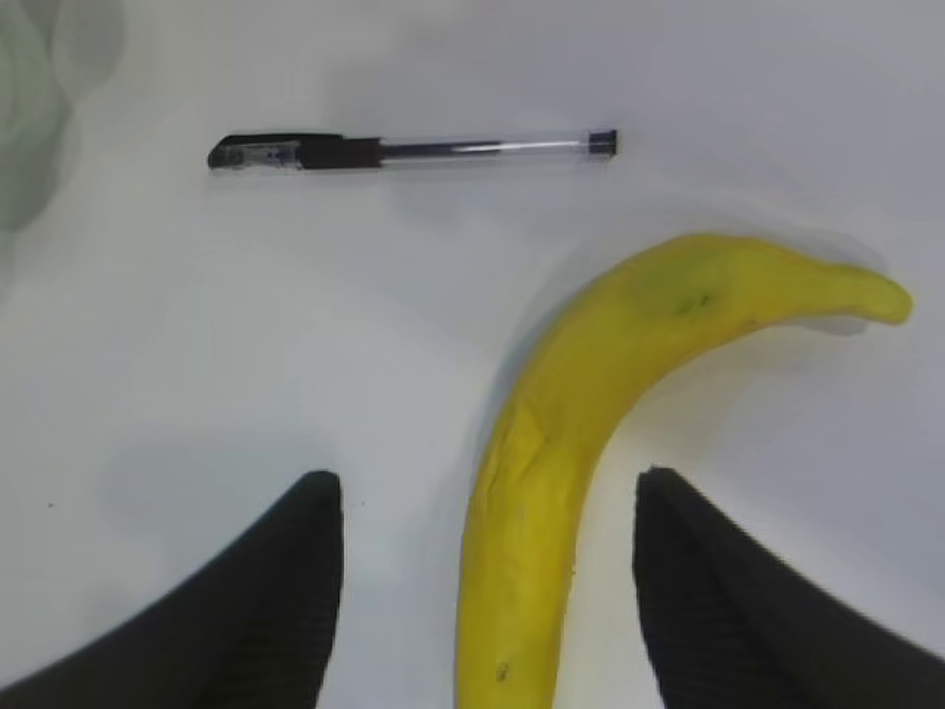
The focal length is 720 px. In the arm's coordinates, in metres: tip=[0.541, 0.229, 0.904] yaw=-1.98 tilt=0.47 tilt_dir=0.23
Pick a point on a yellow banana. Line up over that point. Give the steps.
Yellow banana: at (591, 401)
Spot straight below the gripper: (575, 443)
Offset right in the image ≈ 0.004 m
Offset up in the image ≈ 0.013 m
Image right, in the arm's axes = (cos(yaw), sin(yaw)) = (cos(-1.98), sin(-1.98)) = (-0.398, -0.917)
Image up, in the arm's axes = (-sin(yaw), cos(yaw)) = (0.917, -0.398)
Move = offset right × image right + offset up × image up = 0.004 × (-0.398, -0.917) + 0.013 × (0.917, -0.398) = (0.010, -0.009) m
New position = tip + move = (0.541, 0.229) + (0.010, -0.009) = (0.551, 0.220) m
Distance to move = √(0.010² + (-0.009)²) = 0.013 m
Already lined up (within 0.02 m)? 0.013 < 0.02, so yes
